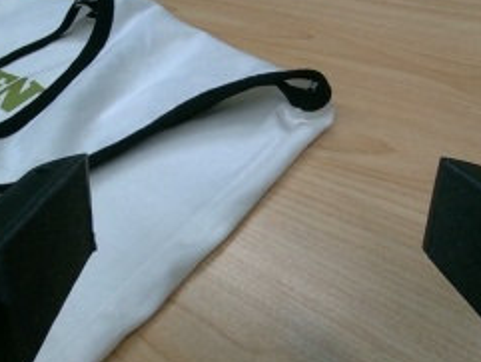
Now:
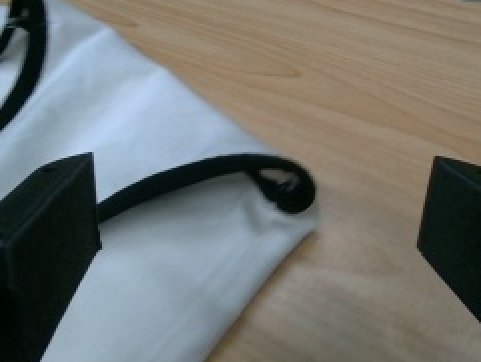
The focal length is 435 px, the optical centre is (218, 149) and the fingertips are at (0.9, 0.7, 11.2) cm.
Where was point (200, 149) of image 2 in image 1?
[240, 75]
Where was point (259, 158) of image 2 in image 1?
[285, 73]
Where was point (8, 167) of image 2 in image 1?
[89, 94]
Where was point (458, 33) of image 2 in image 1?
[434, 6]
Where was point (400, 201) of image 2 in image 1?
[392, 109]
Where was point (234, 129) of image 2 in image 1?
[265, 62]
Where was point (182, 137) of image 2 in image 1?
[226, 68]
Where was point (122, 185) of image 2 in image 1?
[182, 100]
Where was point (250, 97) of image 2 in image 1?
[273, 51]
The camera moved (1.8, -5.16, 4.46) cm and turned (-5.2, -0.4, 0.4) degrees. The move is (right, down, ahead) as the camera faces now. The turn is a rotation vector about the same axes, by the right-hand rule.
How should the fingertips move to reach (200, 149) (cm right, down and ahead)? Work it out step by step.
In image 1: (240, 75)
Lens distortion: small
With the camera's turn undone = (240, 75) rotated by (5.2, 0.4, -0.4) degrees = (243, 33)
Disparity in y = 33 − 149 = -116 px
Pixels from centre = 33 − 149 = -116 px
Depth = (focal length × move down − pixels from centre × move ahead) / disparity = (435 × (-5.16) − (-116) × 4.46) / (-116) = (-2244.6 − (-517.36)) / (-116) = -1727.24 / (-116) = 14.9 cm
Right of the camera = (x − centre x) × depth / focal length = (200 − 218) × 14.9 / 435 = -0.6 cm
Down from the camera = (y − centre y) × depth / focal length = (149 − 149) × 14.9 / 435 = 0.0 cm
From the fingertips = (right, down, depth) − fingertips = (-0.6, 0.0, 14.9) − (0.9, 0.7, 11.2) = (-1.5, -0.7, 3.7) cm
Between the fingers? no
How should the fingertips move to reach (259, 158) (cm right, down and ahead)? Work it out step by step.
In image 1: (285, 73)
Lens distortion: small
With the camera's turn undone = (285, 73) rotated by (5.2, 0.4, -0.4) degrees = (289, 31)
Disparity in y = 31 − 158 = -127 px
Pixels from centre = 31 − 149 = -118 px
Depth = (focal length × move down − pixels from centre × move ahead) / disparity = (435 × (-5.16) − (-118) × 4.46) / (-127) = (-2244.6 − (-526.28)) / (-127) = -1718.32 / (-127) = 13.5 cm
Right of the camera = (x − centre x) × depth / focal length = (259 − 218) × 13.5 / 435 = 1.3 cm
Down from the camera = (y − centre y) × depth / focal length = (158 − 149) × 13.5 / 435 = 0.3 cm
From the fingertips = (right, down, depth) − fingertips = (1.3, 0.3, 13.5) − (0.9, 0.7, 11.2) = (0.4, -0.4, 2.3) cm
Between the fingers? no
